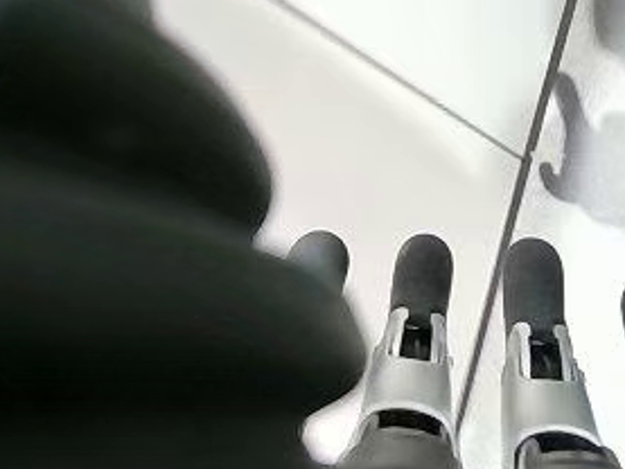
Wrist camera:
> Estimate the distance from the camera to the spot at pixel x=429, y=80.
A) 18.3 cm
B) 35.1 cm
B) 35.1 cm
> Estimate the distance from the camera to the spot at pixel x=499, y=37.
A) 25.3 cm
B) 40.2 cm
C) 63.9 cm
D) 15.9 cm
B) 40.2 cm
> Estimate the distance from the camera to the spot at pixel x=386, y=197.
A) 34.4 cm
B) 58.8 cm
A) 34.4 cm
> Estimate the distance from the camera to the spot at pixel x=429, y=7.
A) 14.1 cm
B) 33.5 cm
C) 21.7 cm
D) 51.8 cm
B) 33.5 cm
